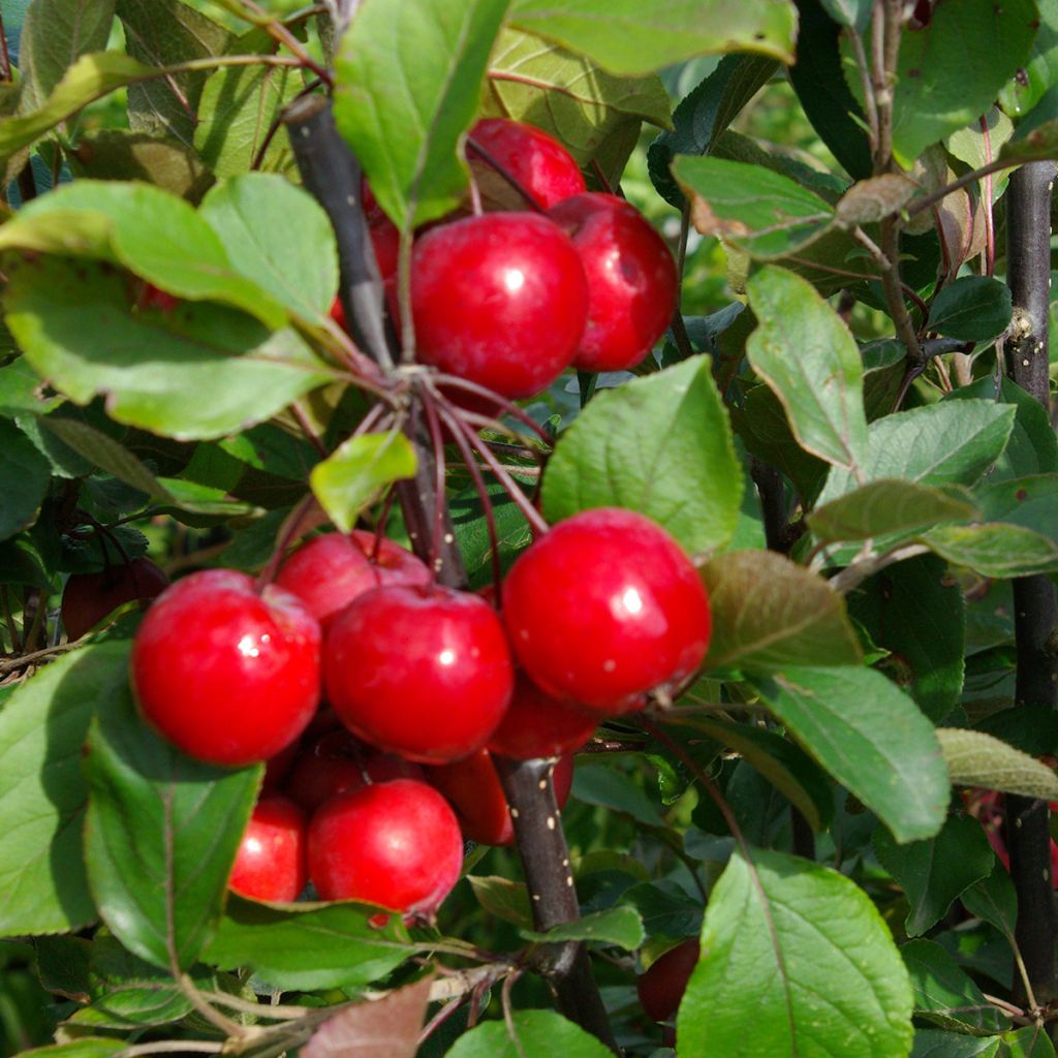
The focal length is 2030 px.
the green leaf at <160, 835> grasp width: 3.2 cm
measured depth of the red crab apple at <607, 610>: 36.0 cm
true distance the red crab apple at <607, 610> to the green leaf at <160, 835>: 10.5 cm
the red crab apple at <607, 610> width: 3.8 cm
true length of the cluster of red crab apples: 14.3 cm
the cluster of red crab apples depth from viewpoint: 36.4 cm
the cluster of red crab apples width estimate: 9.4 cm
